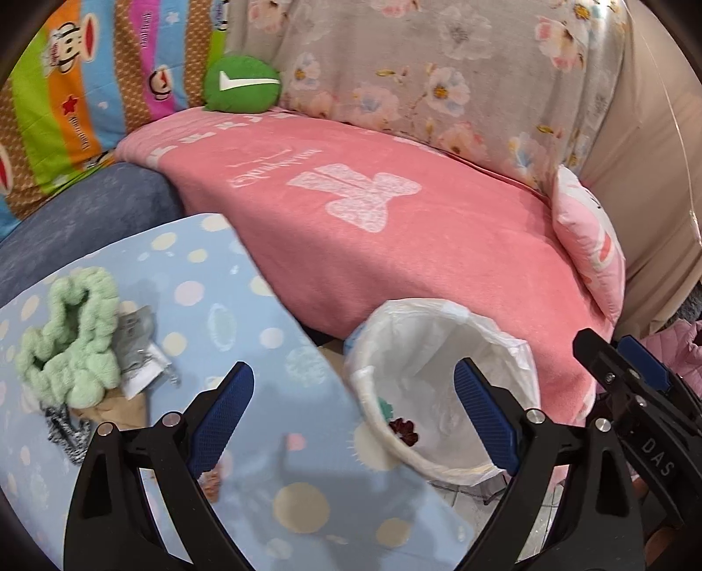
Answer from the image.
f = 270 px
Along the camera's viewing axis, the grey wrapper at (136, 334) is 249 millimeters out.
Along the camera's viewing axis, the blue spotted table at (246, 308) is 333 millimeters out.
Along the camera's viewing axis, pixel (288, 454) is 221 millimeters out.
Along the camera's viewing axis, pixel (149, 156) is 570 millimeters out.
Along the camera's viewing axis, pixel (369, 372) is 282 millimeters out.
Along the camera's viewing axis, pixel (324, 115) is 985 millimeters out.
